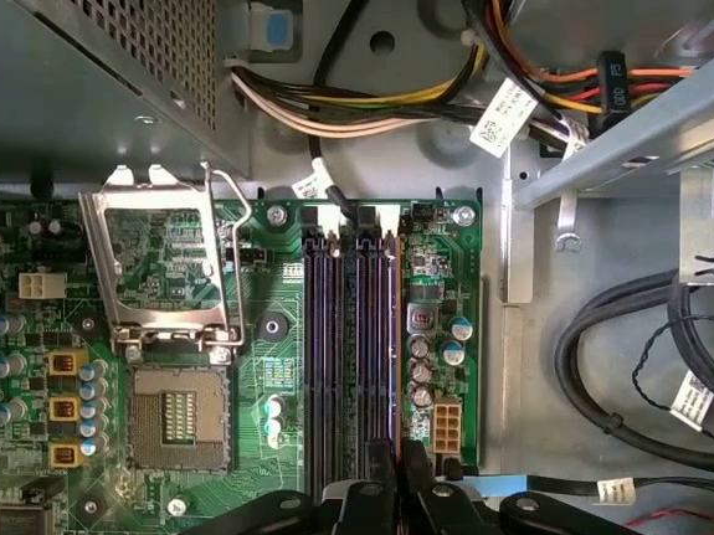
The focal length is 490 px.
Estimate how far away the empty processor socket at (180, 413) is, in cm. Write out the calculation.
Physical size ≈ 4.0 cm
Endpoints: (180, 369), (180, 468)
Apparent size = 468 - 369 = 99 px
Depth = focal length · physical size / apparent size = 490 · 4.0 / 99 = 19.8 cm
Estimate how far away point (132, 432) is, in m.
0.20
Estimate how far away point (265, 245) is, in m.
0.19
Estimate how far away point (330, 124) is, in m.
0.19
